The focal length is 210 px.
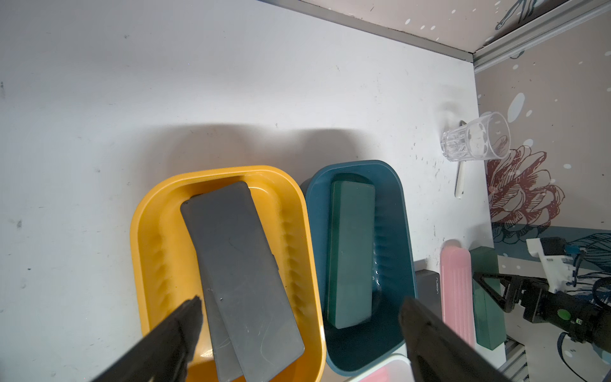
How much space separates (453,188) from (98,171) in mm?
611

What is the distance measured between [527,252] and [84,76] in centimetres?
90.9

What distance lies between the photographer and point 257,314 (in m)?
0.220

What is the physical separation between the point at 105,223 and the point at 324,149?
0.281 metres

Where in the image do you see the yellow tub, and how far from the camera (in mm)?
(142, 237), 187 mm

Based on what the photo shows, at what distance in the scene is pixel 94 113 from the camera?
8.77 inches

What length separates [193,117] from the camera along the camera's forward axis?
0.263 metres

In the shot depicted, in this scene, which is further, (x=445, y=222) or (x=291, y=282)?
(x=445, y=222)

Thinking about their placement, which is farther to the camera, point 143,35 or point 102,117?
point 143,35

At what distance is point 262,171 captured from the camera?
0.734 feet

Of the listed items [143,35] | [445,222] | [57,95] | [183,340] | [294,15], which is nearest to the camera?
[183,340]

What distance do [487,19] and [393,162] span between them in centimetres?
41.5

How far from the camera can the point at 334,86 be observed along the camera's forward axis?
35.7 centimetres

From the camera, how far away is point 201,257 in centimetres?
20.4

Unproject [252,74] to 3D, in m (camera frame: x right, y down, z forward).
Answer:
(-0.069, -0.147, 0.298)

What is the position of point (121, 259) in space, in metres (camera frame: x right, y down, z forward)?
(-0.189, 0.072, 0.224)

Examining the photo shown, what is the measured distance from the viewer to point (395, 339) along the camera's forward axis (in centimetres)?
29.6

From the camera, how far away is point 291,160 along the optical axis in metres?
0.314
